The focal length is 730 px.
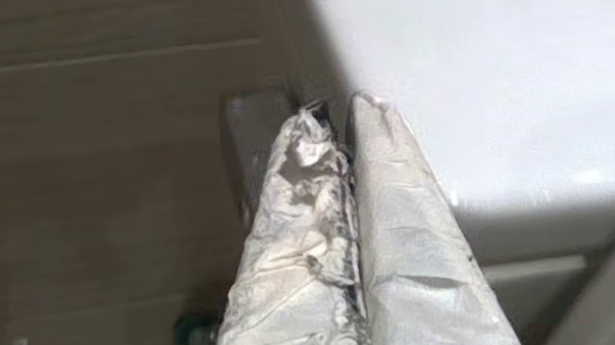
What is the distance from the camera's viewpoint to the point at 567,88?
0.721ft

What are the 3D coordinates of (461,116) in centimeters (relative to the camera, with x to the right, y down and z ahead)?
(4.3, -1.6, 20.9)

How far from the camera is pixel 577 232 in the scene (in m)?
0.199

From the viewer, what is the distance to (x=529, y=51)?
0.237 meters

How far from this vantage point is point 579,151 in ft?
0.658

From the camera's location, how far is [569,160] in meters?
0.198

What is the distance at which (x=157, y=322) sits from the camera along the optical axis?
0.826m

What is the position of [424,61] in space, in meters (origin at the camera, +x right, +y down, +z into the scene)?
(0.036, -0.034, 0.230)

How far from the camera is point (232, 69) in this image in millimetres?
584

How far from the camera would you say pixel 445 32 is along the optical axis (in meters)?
0.244

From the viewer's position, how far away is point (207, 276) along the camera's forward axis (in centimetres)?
78.4

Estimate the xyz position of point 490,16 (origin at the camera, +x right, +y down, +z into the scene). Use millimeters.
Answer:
(62, -53, 252)

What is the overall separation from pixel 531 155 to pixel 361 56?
0.209ft
